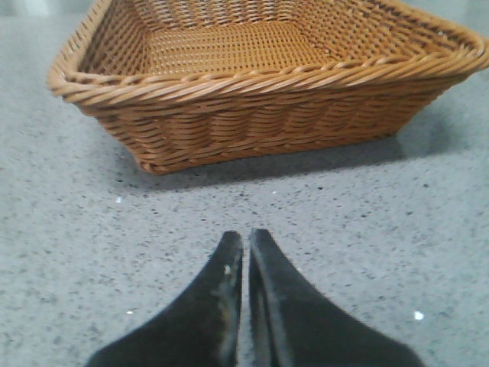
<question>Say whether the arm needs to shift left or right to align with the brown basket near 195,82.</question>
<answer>Looks like left.</answer>
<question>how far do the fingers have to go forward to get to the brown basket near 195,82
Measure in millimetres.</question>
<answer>Roughly 76 millimetres ahead of the tips.</answer>
